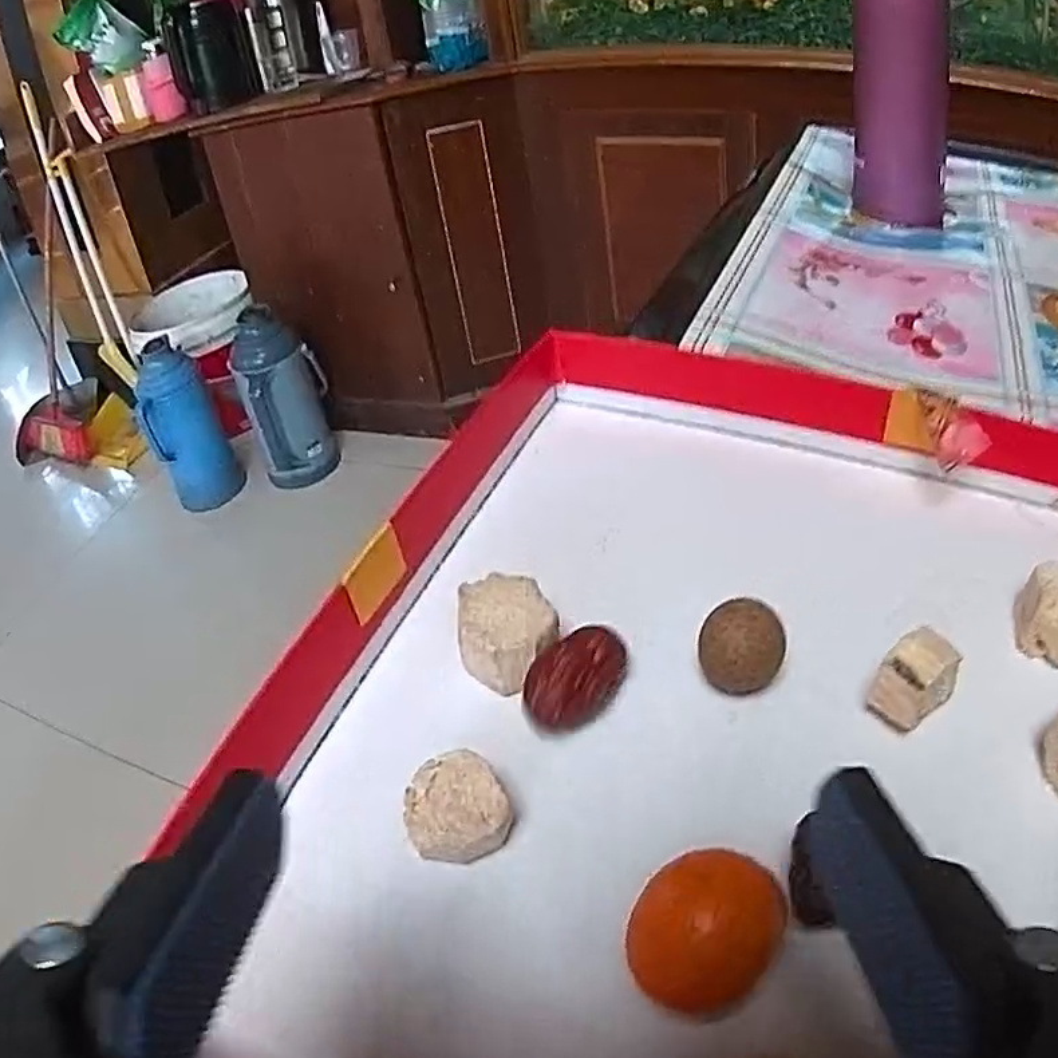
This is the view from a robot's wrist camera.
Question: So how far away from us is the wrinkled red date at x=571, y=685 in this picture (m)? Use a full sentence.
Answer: The camera sees the wrinkled red date at x=571, y=685 at a depth of 0.197 m.

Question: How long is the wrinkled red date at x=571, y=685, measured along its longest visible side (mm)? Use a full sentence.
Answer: The actual length of the wrinkled red date at x=571, y=685 is close to 29 mm.

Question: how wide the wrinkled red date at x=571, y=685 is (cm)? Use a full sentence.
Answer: To grasp the wrinkled red date at x=571, y=685, the gripper must open about 2.1 cm.

